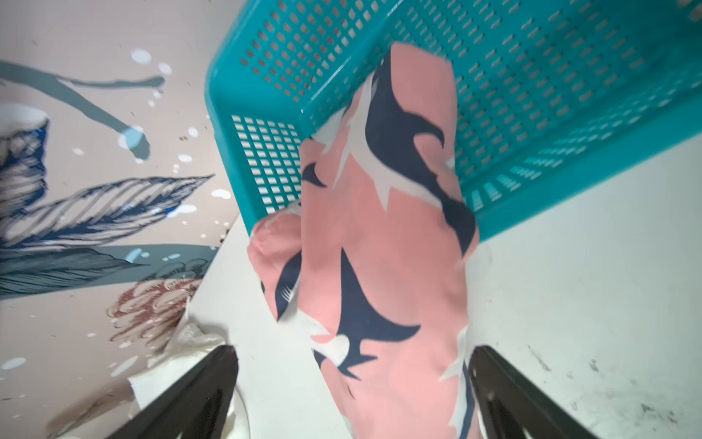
The gripper tips — how far from the basket at 569,94? A rough figure will do.
Answer: 237 millimetres
